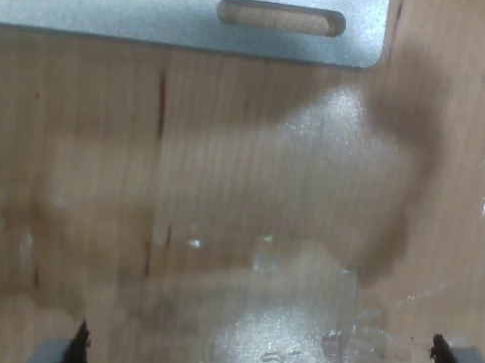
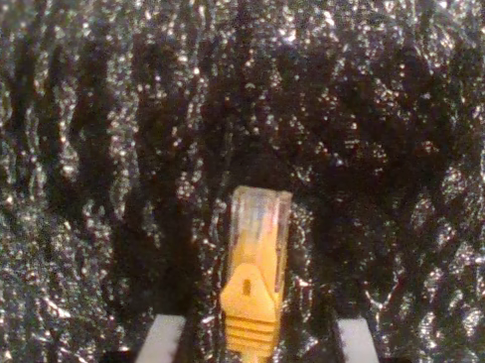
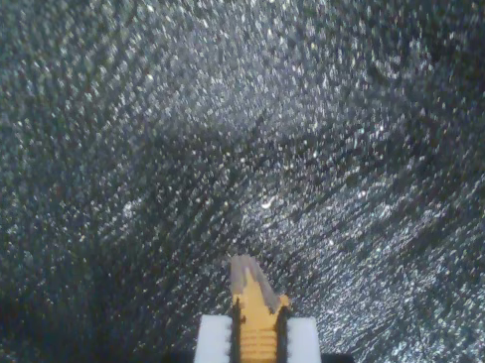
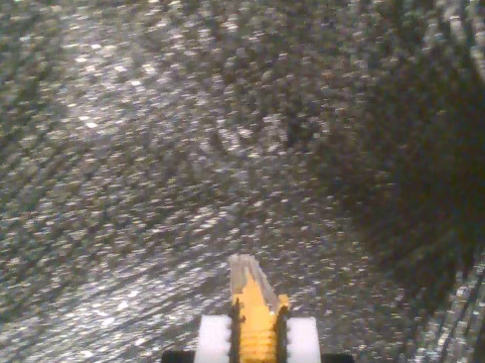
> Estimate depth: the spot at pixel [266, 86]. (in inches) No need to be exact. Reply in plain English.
The spot at pixel [266, 86] is at a depth of 12 in.
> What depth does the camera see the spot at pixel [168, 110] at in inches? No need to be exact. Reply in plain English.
The spot at pixel [168, 110] appears at a camera distance of 11 in.
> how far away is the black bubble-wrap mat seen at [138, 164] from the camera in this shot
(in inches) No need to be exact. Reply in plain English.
Measured from the camera, the black bubble-wrap mat seen at [138, 164] is 11 in away.
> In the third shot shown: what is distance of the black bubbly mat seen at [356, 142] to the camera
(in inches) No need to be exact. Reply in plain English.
Measured from the camera, the black bubbly mat seen at [356, 142] is 14 in away.
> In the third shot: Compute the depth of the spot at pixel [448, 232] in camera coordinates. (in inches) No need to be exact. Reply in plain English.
Seen from the camera, the spot at pixel [448, 232] lies at a depth of 14 in.
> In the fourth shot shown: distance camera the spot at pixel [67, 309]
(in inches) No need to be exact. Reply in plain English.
The range from the camera to the spot at pixel [67, 309] is 11 in.
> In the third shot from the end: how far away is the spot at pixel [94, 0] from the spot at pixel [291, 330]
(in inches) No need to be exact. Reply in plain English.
The spot at pixel [291, 330] and the spot at pixel [94, 0] sit about 3 in from each other.
